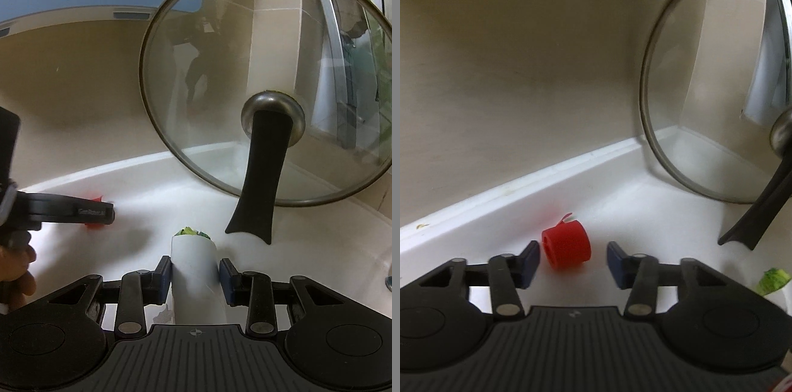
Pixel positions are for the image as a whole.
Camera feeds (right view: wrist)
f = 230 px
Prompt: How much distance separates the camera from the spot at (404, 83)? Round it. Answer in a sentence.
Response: In this image, the depth of the spot at (404, 83) is roughly 6 centimetres.

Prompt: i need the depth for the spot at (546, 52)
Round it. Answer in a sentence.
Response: The picture puts the spot at (546, 52) at a depth of 11 centimetres.

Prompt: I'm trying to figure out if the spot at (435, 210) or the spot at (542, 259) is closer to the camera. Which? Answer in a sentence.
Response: Of the spot at (435, 210) and the spot at (542, 259), the camera is closer to the spot at (435, 210).

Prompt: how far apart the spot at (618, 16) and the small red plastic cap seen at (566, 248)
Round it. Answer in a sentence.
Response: The distance separating the spot at (618, 16) and the small red plastic cap seen at (566, 248) is roughly 18 centimetres.

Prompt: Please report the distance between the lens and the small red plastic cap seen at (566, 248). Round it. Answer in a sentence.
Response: Seen from the camera, the small red plastic cap seen at (566, 248) lies at a depth of 16 centimetres.

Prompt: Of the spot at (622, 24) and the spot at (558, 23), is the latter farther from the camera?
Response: no

